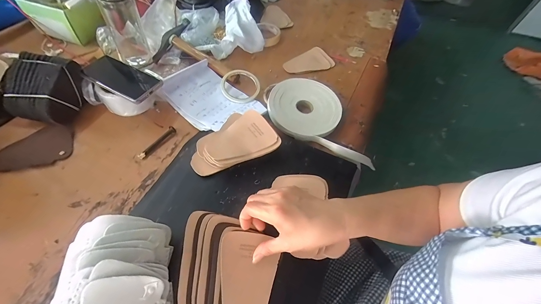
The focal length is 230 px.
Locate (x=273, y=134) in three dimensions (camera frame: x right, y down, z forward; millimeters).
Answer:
(6, -32, 429)

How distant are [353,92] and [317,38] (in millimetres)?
237

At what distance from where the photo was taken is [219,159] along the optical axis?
392mm

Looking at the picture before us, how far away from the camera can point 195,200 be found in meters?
0.383

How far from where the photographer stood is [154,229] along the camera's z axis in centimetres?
31.9

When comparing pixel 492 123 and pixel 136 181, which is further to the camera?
pixel 492 123

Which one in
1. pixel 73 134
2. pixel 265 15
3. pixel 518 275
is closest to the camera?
pixel 518 275

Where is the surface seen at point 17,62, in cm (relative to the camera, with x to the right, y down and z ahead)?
(-48.6, -17.1, 44.4)

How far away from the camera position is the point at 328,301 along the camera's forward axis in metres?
0.421

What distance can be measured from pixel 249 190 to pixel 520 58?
8.606ft

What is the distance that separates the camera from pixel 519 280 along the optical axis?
0.186m

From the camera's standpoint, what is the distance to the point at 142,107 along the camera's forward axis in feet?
1.664

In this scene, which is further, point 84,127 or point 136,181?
point 84,127

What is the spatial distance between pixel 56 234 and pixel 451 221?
1.965 feet

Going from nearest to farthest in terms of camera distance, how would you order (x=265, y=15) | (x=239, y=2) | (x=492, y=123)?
(x=239, y=2) < (x=265, y=15) < (x=492, y=123)

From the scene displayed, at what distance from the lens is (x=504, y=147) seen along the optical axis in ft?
4.753

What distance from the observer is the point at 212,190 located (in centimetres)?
39.5

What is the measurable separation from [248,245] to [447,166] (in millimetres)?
1439

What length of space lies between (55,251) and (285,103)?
1.542 feet

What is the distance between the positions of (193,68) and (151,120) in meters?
0.162

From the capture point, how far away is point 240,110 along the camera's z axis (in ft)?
1.694

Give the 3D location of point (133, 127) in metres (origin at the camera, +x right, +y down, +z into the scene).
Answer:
(-0.288, -0.051, 0.485)

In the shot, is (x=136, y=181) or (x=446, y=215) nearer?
(x=446, y=215)
